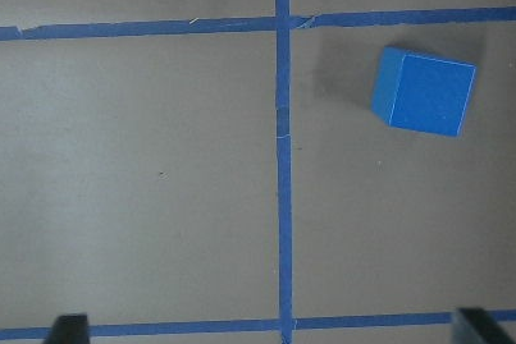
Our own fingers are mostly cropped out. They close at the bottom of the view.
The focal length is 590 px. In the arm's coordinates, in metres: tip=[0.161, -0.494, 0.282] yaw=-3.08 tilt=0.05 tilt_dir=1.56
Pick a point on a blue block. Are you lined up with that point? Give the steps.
Blue block: at (420, 90)
Where the gripper would land: (241, 134)
Gap right in the picture ≈ 0.116 m
Gap up in the picture ≈ 0.037 m
Picture right, in the arm's axes = (cos(yaw), sin(yaw)) = (cos(-3.08), sin(-3.08)) = (-0.998, -0.062)
Picture up, in the arm's axes = (-sin(yaw), cos(yaw)) = (0.062, -0.998)
Move = gap right · picture right + gap up · picture up = 0.116 · (-0.998, -0.062) + 0.037 · (0.062, -0.998) = (-0.113, -0.044) m
New position = tip + move = (0.161, -0.494) + (-0.113, -0.044) = (0.048, -0.538) m
Distance to move = √((-0.113)² + (-0.044)²) = 0.121 m
Lined up (within 0.02 m)? 0.121 ≥ 0.02, so no
